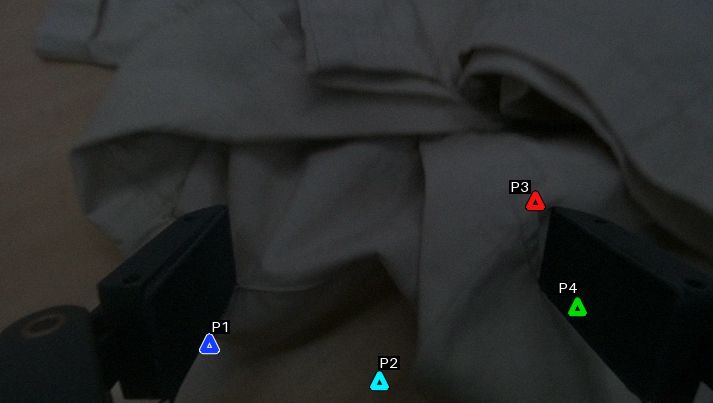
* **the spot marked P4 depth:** 8.0 cm
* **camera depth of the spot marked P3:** 9.4 cm
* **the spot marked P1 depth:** 9.7 cm
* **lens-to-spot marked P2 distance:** 10.2 cm
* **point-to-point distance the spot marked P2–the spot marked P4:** 5.5 cm
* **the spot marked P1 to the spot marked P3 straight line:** 9.4 cm
